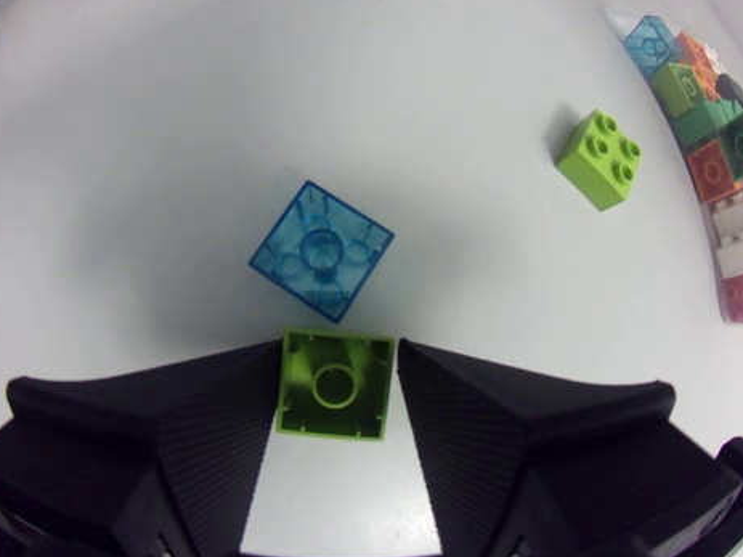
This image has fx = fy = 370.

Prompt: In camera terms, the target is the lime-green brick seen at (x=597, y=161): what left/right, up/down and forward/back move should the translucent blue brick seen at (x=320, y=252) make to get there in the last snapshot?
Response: 11.0cm to the right; 3.7cm up; 1.4cm forward.

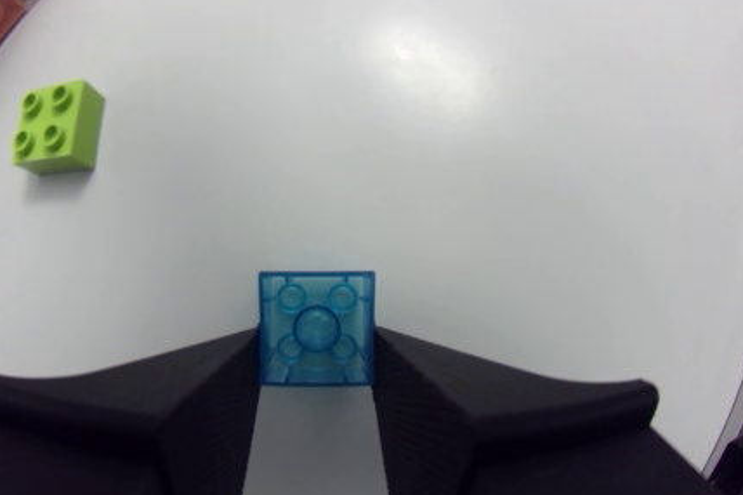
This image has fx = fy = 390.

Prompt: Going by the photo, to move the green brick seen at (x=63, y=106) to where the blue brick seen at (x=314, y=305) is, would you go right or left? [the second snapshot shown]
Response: Right.

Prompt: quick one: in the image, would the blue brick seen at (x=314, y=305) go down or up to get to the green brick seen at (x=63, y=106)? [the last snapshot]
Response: Up.

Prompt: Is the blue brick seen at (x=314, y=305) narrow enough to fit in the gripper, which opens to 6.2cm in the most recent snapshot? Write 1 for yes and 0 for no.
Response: 1

